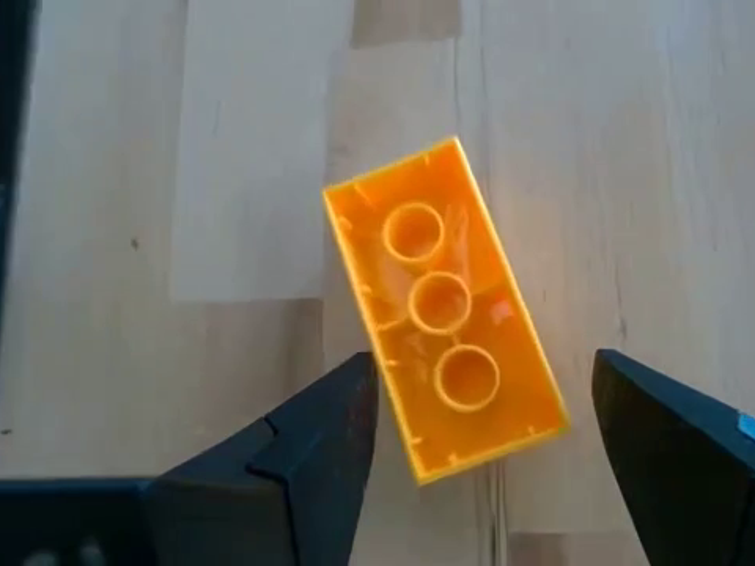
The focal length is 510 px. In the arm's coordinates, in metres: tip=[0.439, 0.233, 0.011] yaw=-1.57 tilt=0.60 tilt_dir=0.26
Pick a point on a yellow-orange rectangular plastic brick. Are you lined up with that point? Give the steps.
Yellow-orange rectangular plastic brick: at (475, 398)
Spot straight below the gripper: (490, 371)
Offset right in the picture ≈ -0.002 m
Offset up in the picture ≈ -0.006 m
Picture right, in the arm's axes = (cos(yaw), sin(yaw)) = (cos(-1.57), sin(-1.57)) = (0.001, -1.000)
Picture up, in the arm's axes = (-sin(yaw), cos(yaw)) = (1.000, 0.001)
Move = offset right · picture right + offset up · picture up = -0.002 · (0.001, -1.000) + (-0.006) · (1.000, 0.001) = (-0.006, 0.002) m
Target = tip + move = (0.439, 0.233) + (-0.006, 0.002) = (0.433, 0.235) m
Distance to move = √((-0.006)² + 0.002²) = 0.006 m
Lined up (within 0.02 m)? 0.006 < 0.02, so yes
